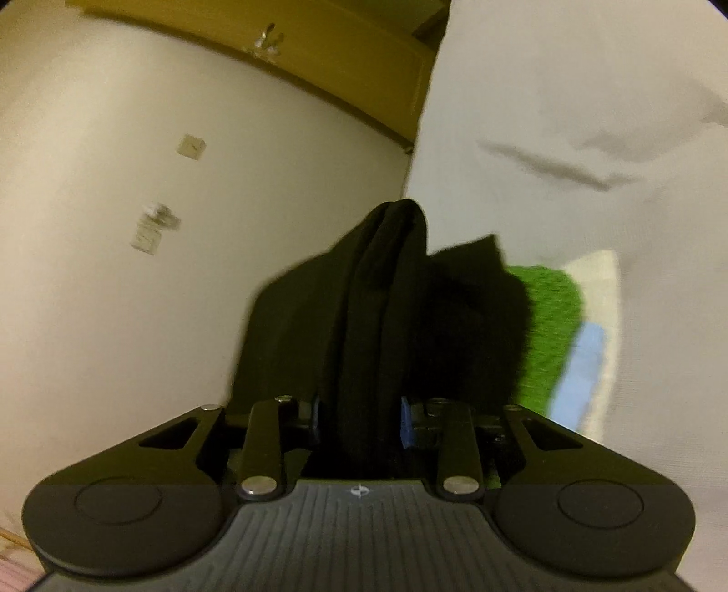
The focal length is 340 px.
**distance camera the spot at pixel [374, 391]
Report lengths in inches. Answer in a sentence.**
From the lens, the spot at pixel [374, 391] is about 4.7 in away.

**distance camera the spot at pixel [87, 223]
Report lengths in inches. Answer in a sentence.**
From the lens, the spot at pixel [87, 223] is about 31.4 in away.

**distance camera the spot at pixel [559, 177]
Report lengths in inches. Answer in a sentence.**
From the lens, the spot at pixel [559, 177] is about 9.8 in away.

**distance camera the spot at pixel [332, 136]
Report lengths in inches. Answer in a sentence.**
From the lens, the spot at pixel [332, 136] is about 49.3 in away.

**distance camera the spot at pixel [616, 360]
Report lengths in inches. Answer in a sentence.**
From the lens, the spot at pixel [616, 360] is about 6.8 in away.

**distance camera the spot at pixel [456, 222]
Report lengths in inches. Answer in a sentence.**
From the lens, the spot at pixel [456, 222] is about 14.0 in away.

